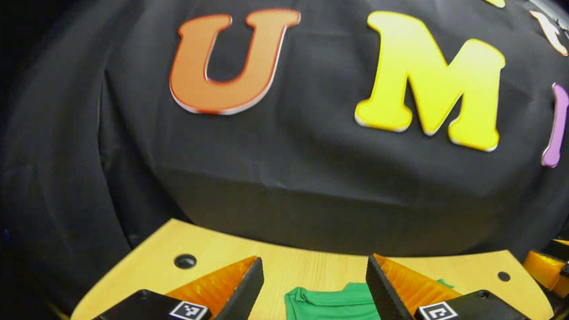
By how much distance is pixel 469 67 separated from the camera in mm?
276

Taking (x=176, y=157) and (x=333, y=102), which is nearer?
(x=333, y=102)

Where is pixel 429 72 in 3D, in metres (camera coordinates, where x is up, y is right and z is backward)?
(0.201, 0.266, -0.308)

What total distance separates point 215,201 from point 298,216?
0.195m

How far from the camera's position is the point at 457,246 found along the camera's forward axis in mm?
374

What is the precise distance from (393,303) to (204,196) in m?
0.465

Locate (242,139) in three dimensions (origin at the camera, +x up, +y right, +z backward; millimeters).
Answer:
(45, -85, -419)

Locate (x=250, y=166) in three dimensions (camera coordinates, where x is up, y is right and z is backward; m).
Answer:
(-0.013, -0.069, -0.427)

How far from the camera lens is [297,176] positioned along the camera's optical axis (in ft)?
1.355

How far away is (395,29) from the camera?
1.004 feet

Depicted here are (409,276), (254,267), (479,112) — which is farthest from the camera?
(479,112)

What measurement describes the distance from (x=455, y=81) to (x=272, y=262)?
1.887 feet

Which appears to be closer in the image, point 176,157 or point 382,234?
point 382,234

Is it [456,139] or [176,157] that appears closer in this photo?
[456,139]

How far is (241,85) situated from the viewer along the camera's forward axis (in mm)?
395

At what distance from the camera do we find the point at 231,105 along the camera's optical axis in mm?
407

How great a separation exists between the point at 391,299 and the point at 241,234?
1.508 feet

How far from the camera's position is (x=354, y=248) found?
434mm

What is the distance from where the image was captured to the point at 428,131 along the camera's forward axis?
334 millimetres

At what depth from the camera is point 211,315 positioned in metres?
0.065

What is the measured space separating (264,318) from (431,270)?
0.394 metres

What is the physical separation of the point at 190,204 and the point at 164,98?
294mm

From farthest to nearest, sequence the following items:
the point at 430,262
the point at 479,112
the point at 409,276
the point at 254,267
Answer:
1. the point at 430,262
2. the point at 479,112
3. the point at 254,267
4. the point at 409,276
